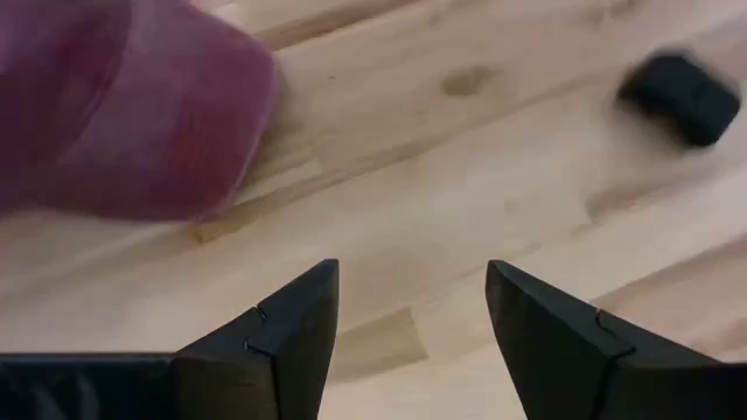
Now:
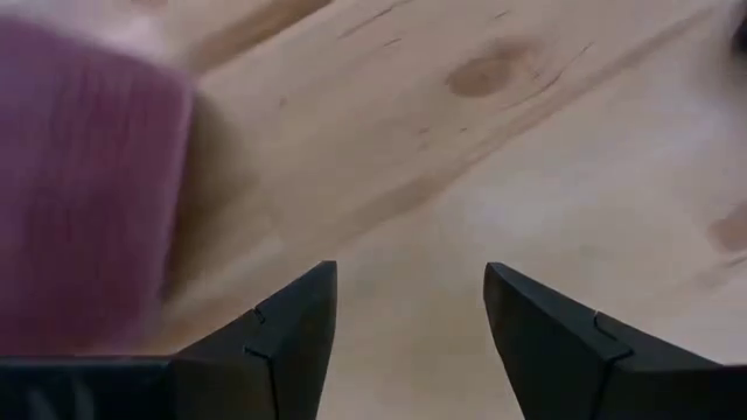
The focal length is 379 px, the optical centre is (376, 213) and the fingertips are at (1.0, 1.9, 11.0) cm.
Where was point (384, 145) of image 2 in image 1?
[394, 117]
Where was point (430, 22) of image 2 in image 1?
[434, 44]
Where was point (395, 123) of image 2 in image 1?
[403, 104]
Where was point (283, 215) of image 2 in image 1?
[323, 149]
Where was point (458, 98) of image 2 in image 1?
[445, 96]
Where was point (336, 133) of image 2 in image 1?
[364, 104]
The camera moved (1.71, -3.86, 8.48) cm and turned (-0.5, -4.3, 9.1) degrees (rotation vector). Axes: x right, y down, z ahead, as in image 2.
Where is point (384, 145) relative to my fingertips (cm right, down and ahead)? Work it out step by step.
Same point in image 1: (394, 117)
Lens distortion: small
Corrected for the turn = (394, 117) rotated by (0.5, 4.3, -9.1) degrees = (407, 109)
Shift in y = 109 − 145 = -36 px
Pixels from centre = 109 − 213 = -104 px
Depth = (focal length × move down − pixels from centre × move ahead) / shift = (379 × (-3.86) − (-104) × 8.48) / (-36) = (-1462.94 − (-881.92)) / (-36) = -581.02 / (-36) = 16.1 cm
Right of the camera = (x − centre x) × depth / focal length = (384 − 376) × 16.1 / 379 = 0.3 cm
Down from the camera = (y − centre y) × depth / focal length = (145 − 213) × 16.1 / 379 = -2.9 cm
From the fingertips = (right, down, depth) − fingertips = (0.3, -2.9, 16.1) − (1.0, 1.9, 11.0) = (-0.7, -4.8, 5.1) cm
Between the fingers? no
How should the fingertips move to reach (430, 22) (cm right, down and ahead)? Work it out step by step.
Same point in image 1: (434, 44)
Lens distortion: small
Corrected for the turn = (434, 44) rotated by (0.5, 4.3, -9.1) degrees = (435, 29)
Shift in y = 29 − 22 = 7 px, too small to triangulate
Depth ≈ 16.8 cm
Right of the camera = (x − centre x) × depth / focal length = (430 − 376) × 16.8 / 379 = 2.4 cm
Down from the camera = (y − centre y) × depth / focal length = (22 − 213) × 16.8 / 379 = -8.5 cm
From the fingertips = (right, down, depth) − fingertips = (2.4, -8.5, 16.8) − (1.0, 1.9, 11.0) = (1.4, -10.4, 5.8) cm
Between the fingers? no
